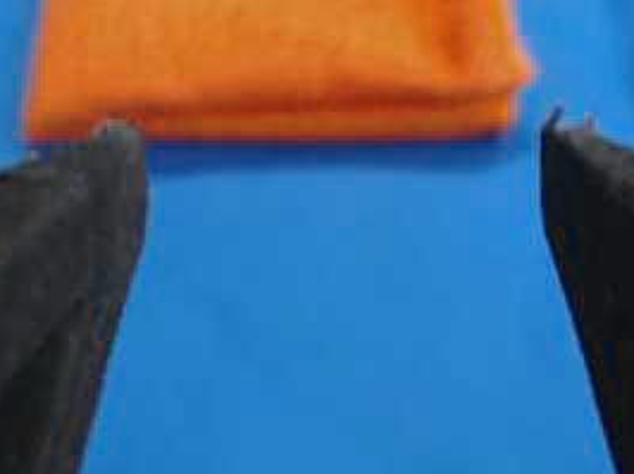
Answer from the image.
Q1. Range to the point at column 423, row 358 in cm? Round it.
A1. 39 centimeters.

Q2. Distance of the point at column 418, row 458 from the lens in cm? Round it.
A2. 37 centimeters.

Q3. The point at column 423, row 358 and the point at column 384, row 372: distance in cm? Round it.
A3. 1 centimeter.

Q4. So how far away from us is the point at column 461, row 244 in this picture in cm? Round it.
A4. 41 centimeters.

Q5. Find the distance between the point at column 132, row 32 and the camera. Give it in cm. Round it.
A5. 45 centimeters.

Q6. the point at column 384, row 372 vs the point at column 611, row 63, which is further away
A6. The point at column 611, row 63.

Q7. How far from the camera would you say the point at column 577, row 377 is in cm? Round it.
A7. 39 centimeters.

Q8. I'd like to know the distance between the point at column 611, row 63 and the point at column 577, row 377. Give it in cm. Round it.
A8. 12 centimeters.

